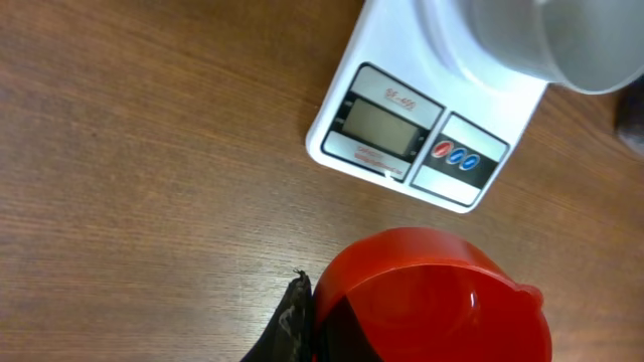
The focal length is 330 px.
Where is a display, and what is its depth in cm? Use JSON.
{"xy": [372, 124], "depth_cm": 19.5}
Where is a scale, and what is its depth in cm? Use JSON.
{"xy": [428, 107], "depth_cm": 20.3}
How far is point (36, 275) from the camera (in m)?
0.166
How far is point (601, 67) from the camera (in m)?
0.174
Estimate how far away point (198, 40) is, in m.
0.163
